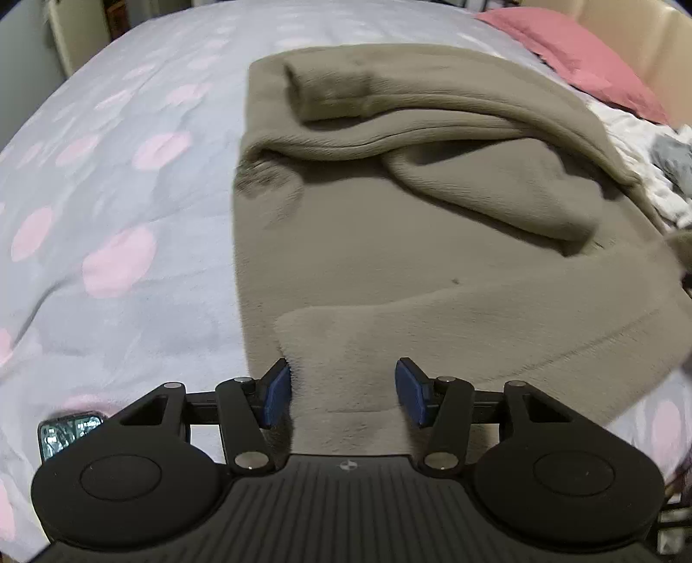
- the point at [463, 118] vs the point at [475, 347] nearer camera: point at [475, 347]
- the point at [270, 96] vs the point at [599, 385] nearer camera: point at [599, 385]
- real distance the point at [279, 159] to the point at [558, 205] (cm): 23
